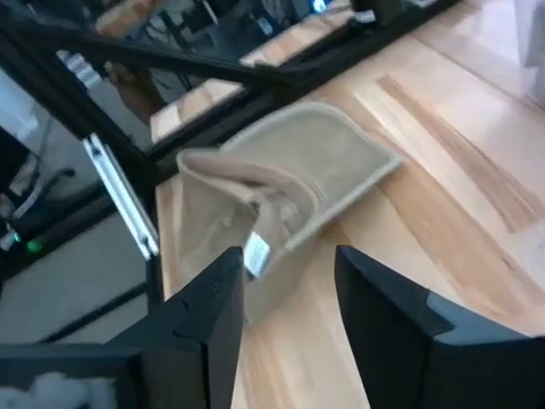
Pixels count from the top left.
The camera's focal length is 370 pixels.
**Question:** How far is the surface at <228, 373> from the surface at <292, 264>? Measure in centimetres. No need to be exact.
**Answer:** 22

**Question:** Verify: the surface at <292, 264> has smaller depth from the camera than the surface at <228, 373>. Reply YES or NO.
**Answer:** NO

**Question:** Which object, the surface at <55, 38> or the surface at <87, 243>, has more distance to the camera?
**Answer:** surface at <87, 243>

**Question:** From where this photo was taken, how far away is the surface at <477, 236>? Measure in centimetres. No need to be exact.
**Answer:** 27

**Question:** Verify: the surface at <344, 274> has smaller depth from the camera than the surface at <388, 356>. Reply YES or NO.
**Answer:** NO

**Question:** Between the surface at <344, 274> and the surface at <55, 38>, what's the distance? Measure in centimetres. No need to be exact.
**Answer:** 39

